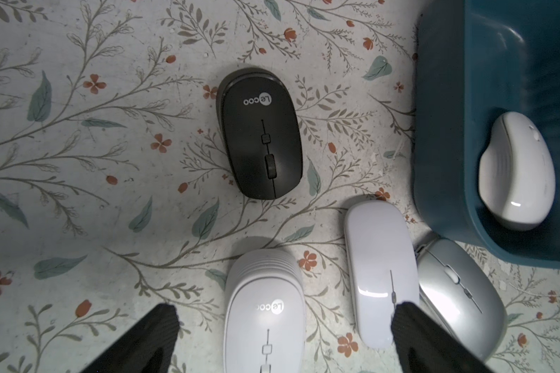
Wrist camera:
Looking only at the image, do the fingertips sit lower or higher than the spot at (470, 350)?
Higher

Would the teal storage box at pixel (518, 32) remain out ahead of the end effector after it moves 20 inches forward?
No

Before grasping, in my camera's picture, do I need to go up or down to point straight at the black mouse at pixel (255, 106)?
Up

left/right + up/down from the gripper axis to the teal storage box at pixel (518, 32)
10.2 inches to the right and 4.2 inches up

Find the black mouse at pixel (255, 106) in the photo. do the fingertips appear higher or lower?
Lower

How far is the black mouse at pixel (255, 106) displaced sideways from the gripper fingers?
0.7 inches to the left

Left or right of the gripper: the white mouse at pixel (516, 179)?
Right

